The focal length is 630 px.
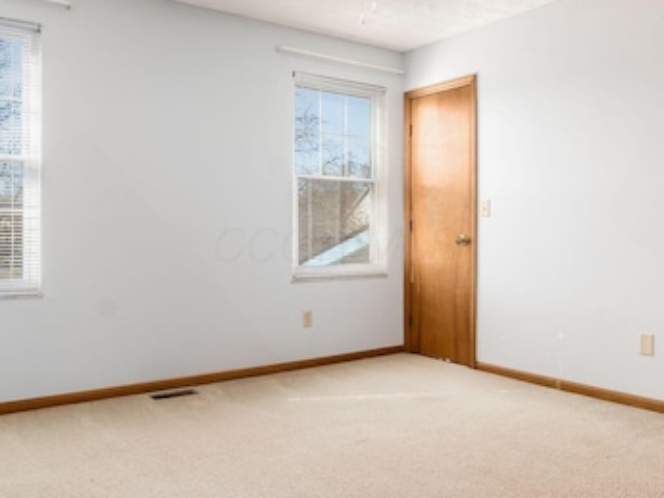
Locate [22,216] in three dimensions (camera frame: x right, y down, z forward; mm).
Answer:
(-1728, -183, 3542)

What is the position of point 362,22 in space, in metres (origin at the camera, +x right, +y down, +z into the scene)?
(0.21, -1.57, 4.37)

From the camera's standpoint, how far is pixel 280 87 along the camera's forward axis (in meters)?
4.50

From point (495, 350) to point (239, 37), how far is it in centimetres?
279

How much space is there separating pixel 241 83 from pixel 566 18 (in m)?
2.14

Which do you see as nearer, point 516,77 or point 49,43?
point 49,43

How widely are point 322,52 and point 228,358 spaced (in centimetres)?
232

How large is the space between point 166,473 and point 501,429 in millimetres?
1632

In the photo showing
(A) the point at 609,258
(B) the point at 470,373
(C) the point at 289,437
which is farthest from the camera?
(B) the point at 470,373

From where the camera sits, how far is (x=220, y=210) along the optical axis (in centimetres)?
422

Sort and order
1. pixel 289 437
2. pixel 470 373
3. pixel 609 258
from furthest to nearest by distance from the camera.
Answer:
pixel 470 373 → pixel 609 258 → pixel 289 437

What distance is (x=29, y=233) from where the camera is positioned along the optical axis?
356cm

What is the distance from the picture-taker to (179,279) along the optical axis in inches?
160

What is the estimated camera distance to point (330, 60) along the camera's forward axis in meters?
4.73

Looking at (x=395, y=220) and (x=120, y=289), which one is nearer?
(x=120, y=289)

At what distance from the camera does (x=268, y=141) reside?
444 cm

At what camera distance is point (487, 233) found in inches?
177

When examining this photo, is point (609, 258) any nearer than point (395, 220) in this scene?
Yes

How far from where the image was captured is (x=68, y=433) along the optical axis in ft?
10.2

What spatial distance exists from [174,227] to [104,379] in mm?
1006

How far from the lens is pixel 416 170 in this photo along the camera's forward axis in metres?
5.09

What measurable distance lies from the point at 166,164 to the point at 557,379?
9.28 ft

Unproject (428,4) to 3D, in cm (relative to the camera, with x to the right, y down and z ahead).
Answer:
(61, -156, 403)
